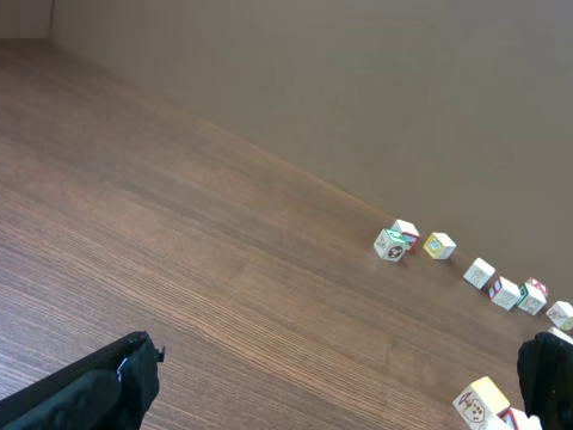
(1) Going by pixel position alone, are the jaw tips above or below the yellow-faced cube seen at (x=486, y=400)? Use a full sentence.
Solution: In the photo, the jaw tips are above the yellow-faced cube seen at (x=486, y=400).
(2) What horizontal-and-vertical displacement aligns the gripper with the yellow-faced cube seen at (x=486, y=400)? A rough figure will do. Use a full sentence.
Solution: To aim the arm at the yellow-faced cube seen at (x=486, y=400), jog it 12 centimetres right and 21 centimetres down.
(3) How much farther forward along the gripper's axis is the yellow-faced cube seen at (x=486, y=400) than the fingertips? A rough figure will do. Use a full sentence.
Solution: The forward distance from the fingertips along the gripper's pointing direction to the yellow-faced cube seen at (x=486, y=400) is 16 centimetres.
